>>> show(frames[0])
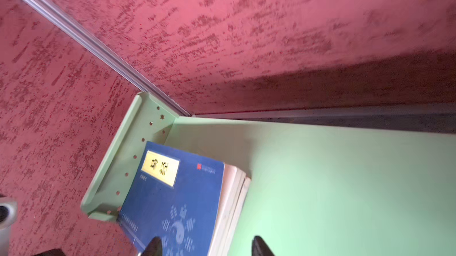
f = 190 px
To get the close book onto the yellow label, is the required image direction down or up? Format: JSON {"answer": "up"}
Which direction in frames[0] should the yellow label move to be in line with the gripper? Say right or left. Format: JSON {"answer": "right"}
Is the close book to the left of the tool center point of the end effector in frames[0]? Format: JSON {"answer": true}
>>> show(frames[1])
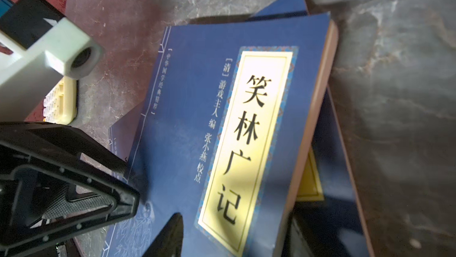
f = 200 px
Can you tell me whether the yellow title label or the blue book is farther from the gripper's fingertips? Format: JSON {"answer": "blue book"}
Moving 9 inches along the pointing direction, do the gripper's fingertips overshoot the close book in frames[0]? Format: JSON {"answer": true}
